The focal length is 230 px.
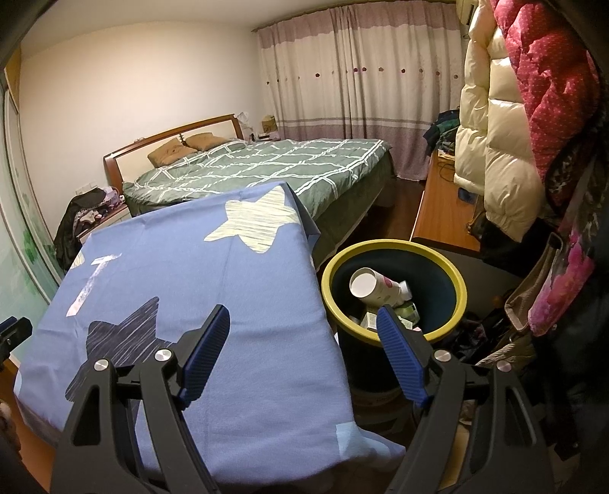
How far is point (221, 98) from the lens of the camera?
2.594 meters

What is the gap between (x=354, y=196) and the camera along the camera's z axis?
1363mm

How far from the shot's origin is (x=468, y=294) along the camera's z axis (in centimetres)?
60.5

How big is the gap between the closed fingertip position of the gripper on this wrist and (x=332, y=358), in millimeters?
101

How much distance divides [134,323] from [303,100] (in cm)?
342.9

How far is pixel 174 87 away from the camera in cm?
200.7

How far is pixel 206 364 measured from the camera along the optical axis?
78 mm

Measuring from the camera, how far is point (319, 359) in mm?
199

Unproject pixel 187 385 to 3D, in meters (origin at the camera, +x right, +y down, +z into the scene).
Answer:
(-0.038, 0.045, 0.061)

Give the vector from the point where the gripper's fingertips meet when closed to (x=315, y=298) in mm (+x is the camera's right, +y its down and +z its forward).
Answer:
(14, 21, 139)

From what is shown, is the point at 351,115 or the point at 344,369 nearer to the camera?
the point at 344,369

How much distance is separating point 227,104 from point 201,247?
3197 millimetres

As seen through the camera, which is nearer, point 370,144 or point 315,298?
point 315,298

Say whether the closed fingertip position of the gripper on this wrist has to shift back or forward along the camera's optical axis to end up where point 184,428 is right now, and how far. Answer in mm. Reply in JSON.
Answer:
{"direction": "back", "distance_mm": 87}

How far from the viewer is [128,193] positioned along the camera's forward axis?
1.721 metres

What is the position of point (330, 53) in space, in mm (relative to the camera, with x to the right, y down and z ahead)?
(383, -2578, 2274)

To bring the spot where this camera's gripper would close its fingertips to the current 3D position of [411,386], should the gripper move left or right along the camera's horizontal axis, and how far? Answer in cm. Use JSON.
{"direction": "right", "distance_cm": 3.8}

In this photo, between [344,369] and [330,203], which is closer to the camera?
[344,369]

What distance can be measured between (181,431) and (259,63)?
411.8cm

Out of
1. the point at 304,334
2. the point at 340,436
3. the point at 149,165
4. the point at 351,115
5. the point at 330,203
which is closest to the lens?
the point at 340,436

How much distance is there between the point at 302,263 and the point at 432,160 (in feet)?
5.082

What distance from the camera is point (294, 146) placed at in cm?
207.5

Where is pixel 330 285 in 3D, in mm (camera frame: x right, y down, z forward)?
(44, 57, 355)

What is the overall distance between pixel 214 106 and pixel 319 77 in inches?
58.27

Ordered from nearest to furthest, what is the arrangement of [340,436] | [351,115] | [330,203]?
[340,436]
[330,203]
[351,115]

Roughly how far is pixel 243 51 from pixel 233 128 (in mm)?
1353

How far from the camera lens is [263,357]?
0.678 feet
